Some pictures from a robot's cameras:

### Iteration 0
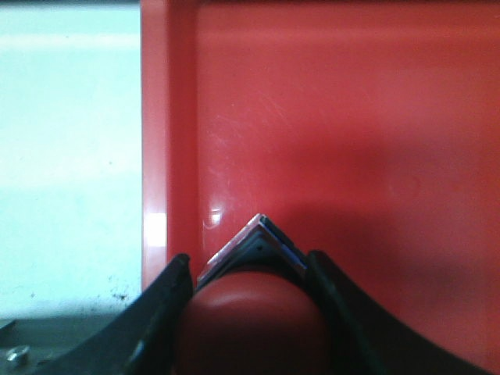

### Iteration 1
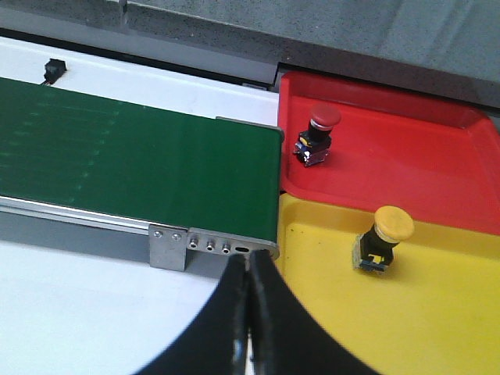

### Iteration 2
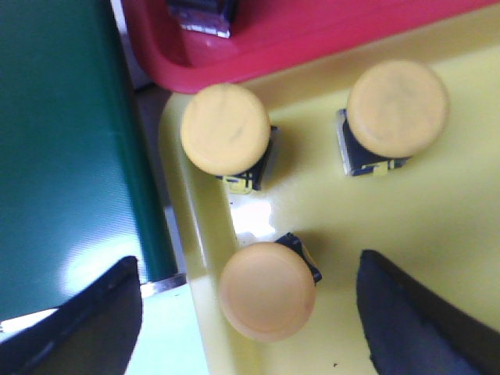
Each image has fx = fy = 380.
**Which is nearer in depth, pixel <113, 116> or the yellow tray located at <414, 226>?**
Pixel <113, 116> is closest.

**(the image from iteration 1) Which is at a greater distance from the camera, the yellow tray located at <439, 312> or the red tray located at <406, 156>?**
The farther one is the red tray.

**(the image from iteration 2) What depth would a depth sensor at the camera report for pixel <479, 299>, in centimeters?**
Close to 20.7 cm.

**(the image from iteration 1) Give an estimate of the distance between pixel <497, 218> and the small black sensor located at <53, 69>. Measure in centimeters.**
They're about 61.4 cm apart.

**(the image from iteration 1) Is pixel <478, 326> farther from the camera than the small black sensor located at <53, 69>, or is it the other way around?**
The small black sensor located at <53, 69> sits farther back.

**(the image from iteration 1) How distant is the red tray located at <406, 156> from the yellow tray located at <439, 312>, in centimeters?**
~22.8 cm

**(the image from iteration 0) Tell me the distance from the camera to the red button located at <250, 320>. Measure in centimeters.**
Roughly 8.5 cm from the viewpoint.

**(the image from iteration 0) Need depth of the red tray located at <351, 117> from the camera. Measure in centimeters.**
The camera is 21.4 cm from the red tray located at <351, 117>.

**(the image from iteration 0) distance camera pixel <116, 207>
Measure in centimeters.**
Close to 21.2 cm.

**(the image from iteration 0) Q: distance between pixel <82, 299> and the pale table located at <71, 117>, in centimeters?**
Around 9.9 cm.

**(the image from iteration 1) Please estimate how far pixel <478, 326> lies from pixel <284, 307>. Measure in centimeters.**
I get 39.3 cm.

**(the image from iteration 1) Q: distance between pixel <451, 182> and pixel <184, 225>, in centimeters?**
Somewhere around 38.2 cm.

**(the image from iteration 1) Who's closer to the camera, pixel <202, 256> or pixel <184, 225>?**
I'd say pixel <184, 225>.

